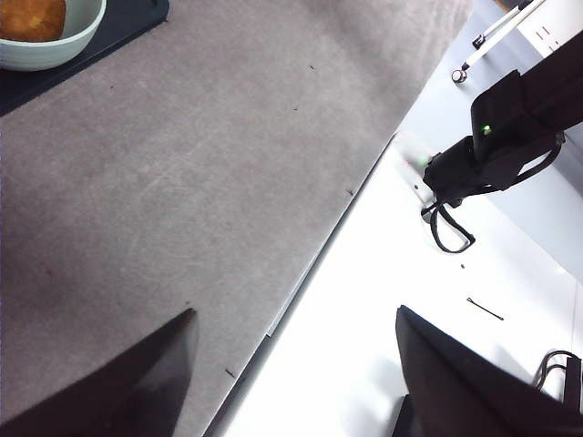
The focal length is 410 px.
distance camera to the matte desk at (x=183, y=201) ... 336 millimeters
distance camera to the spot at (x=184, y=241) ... 323 millimeters
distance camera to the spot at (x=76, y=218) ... 291 millimeters
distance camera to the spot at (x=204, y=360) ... 298 millimeters
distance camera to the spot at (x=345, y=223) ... 415 millimeters
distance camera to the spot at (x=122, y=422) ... 80 millimeters
